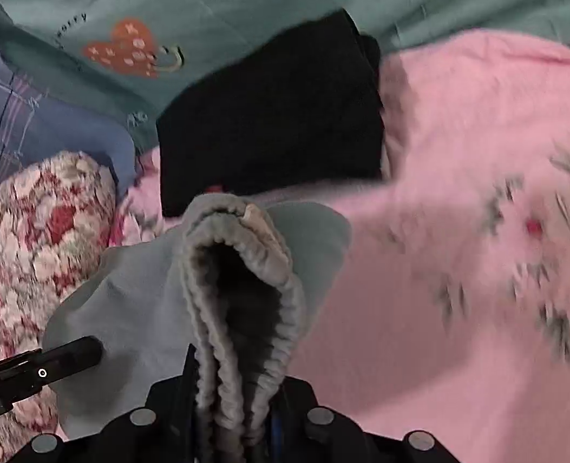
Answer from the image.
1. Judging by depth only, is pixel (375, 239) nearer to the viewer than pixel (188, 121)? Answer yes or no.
Yes
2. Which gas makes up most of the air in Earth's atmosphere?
Nitrogen makes up most of the air.
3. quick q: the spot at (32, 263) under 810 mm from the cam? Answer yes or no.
Yes
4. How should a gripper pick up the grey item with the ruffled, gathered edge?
Pinch a fold gently and lift
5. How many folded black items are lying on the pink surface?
There is one folded black item.
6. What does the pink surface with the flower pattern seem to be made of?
It seems to be made of fabric.
